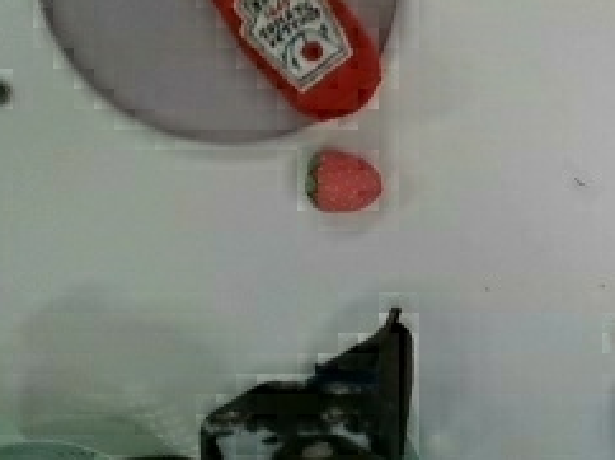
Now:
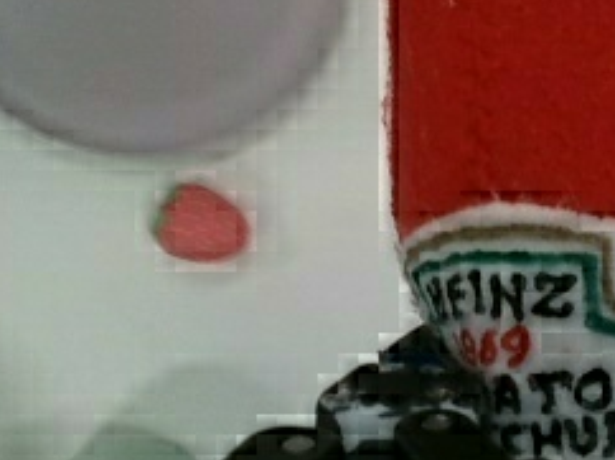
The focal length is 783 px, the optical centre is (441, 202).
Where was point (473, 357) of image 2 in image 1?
moved
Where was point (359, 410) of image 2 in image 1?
on the gripper
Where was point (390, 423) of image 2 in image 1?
on the gripper
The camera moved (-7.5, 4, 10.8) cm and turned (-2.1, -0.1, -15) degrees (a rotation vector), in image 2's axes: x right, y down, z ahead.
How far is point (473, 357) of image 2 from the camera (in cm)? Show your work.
In image 1: it moved, so can't triangulate
Depth ≈ 12.5 cm
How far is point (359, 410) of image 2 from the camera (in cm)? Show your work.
In image 1: it moves with the camera, so can't triangulate
Depth ≈ 11.4 cm
